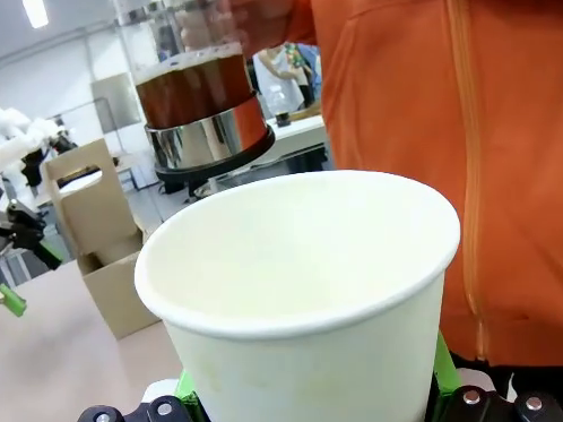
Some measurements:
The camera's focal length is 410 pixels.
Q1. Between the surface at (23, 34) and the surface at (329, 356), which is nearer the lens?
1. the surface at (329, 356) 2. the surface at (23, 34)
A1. 1

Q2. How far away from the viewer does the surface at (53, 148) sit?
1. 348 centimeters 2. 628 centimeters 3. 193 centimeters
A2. 3

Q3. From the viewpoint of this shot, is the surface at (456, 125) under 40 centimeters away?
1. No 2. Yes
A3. 2

